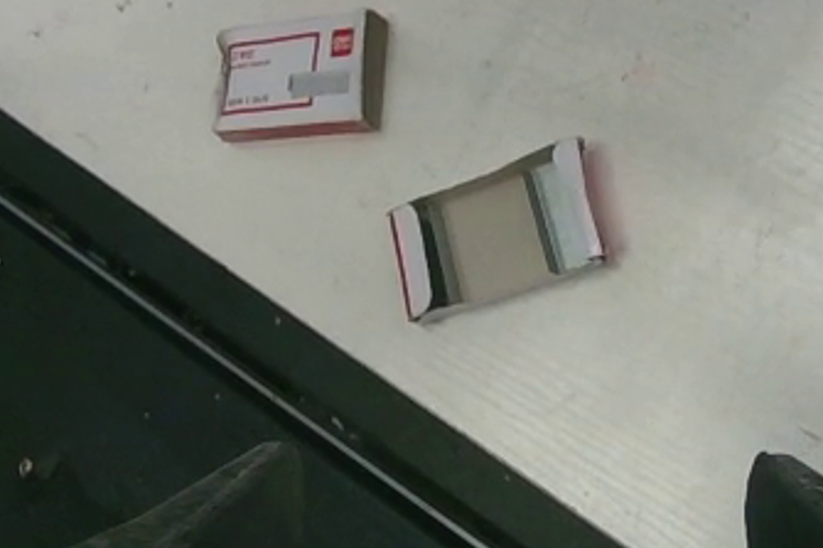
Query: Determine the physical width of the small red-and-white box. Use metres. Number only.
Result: 0.040
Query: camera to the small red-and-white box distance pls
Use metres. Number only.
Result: 0.333
